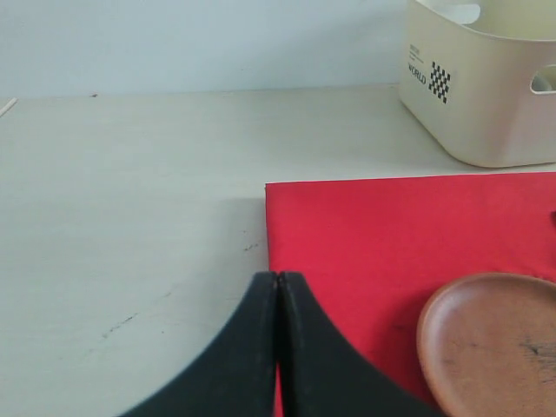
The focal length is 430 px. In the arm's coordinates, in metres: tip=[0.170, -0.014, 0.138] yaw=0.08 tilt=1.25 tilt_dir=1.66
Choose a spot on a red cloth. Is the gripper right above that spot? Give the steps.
Red cloth: pixel (373, 243)
Where the gripper would land: below the picture
Gap right in the picture ~ 0.079 m
Gap up in the picture ~ 0.180 m
Picture right, in the arm's axes = (cos(yaw), sin(yaw)) = (cos(0.08), sin(0.08)) = (0.997, 0.080)
Picture up, in the arm's axes = (-sin(yaw), cos(yaw)) = (-0.080, 0.997)
Move = gap right * picture right + gap up * picture up = 0.079 * (0.997, 0.080) + 0.180 * (-0.080, 0.997) = (0.064, 0.186) m
New position = tip + move = (0.170, -0.014) + (0.064, 0.186) = (0.234, 0.172) m
Distance to move = sqrt(0.064**2 + 0.186**2) = 0.197 m
Lined up (within 0.02 m)? 0.197 >= 0.02, so no
